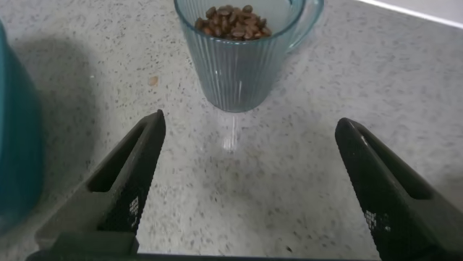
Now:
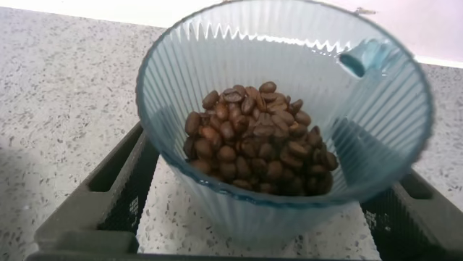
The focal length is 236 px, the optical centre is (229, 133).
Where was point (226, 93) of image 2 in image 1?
[220, 9]
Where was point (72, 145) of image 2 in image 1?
[116, 41]
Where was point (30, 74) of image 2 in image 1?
out of view
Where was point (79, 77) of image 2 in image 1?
out of view
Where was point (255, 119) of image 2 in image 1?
[235, 27]
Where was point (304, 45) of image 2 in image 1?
out of view
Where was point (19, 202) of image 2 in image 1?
[87, 73]
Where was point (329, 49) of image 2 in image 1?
out of view
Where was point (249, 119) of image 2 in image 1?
[232, 27]
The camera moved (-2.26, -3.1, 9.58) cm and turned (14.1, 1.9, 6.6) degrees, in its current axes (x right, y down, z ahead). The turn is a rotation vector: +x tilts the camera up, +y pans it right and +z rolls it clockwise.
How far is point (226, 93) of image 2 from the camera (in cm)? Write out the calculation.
In image 1: (220, 9)
Lens distortion: small
Corrected for the turn = (220, 9) rotated by (-14.1, -1.9, -6.6) degrees = (203, 78)
Shift in x = 203 - 226 = -23 px
Pixels from centre = 203 - 229 = -26 px
Depth = (focal length * move right - pixels from centre * move ahead) / shift = (236 * (-2.26) - (-26) * 9.58) / (-23) = (-533.36 - (-249.08)) / (-23) = -284.28 / (-23) = 12.4 cm
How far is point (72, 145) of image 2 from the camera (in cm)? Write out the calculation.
In image 1: (116, 41)
Lens distortion: small
Corrected for the turn = (116, 41) rotated by (-14.1, -1.9, -6.6) degrees = (107, 115)
Shift in x = 107 - 72 = 35 px
Pixels from centre = 107 - 229 = -122 px
Depth = (focal length * move right - pixels from centre * move ahead) / shift = (236 * (-2.26) - (-122) * 9.58) / 35 = (-533.36 - (-1168.76)) / 35 = 635.4 / 35 = 18.2 cm
